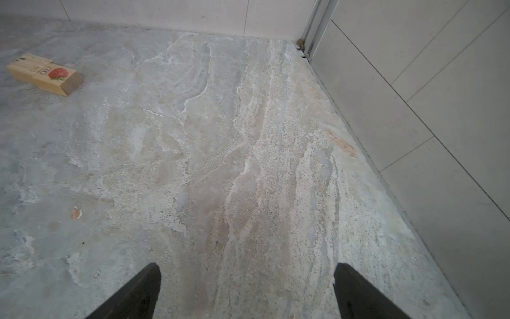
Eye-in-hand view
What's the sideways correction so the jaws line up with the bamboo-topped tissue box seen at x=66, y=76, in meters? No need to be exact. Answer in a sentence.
Seen from the wrist camera, the bamboo-topped tissue box seen at x=66, y=76 is offset from the fingertips by 0.21 meters to the left.
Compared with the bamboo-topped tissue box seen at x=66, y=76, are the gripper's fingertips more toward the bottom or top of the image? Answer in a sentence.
The gripper's fingertips are nearer the bottom of the image than the bamboo-topped tissue box seen at x=66, y=76.
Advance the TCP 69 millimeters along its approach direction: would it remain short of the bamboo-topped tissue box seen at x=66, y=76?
yep
